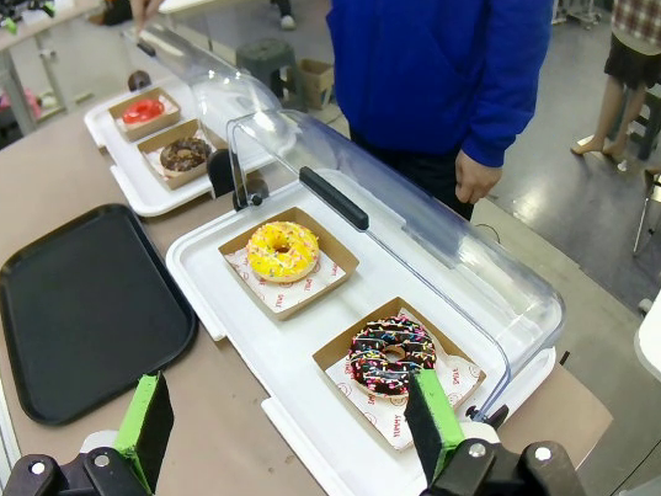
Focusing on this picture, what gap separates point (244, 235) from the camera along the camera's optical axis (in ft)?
2.102

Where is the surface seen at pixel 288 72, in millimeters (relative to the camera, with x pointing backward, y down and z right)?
(-2115, -877, -202)

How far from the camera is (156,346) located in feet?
1.841

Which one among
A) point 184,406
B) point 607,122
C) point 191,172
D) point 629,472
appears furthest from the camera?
point 607,122

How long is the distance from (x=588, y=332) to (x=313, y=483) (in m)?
1.345

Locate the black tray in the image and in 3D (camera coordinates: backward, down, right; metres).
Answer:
(89, 309), at (-0.600, 0.092, -0.359)

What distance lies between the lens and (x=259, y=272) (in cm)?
58.5

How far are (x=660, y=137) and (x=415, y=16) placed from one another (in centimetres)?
236.8

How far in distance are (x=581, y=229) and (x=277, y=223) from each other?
5.109 feet

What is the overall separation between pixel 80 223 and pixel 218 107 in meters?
0.328

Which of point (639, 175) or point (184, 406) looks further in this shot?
point (639, 175)

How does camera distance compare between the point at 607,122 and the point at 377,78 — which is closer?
the point at 377,78

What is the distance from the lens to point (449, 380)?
45.3cm

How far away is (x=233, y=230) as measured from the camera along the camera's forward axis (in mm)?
676

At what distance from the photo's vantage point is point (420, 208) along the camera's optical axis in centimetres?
61.9

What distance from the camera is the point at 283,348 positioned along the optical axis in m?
0.530

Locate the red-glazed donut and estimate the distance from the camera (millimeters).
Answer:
(144, 111), 887 millimeters

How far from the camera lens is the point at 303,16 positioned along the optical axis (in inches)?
102.36

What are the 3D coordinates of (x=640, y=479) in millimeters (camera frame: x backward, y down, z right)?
(-1002, 702, 957)
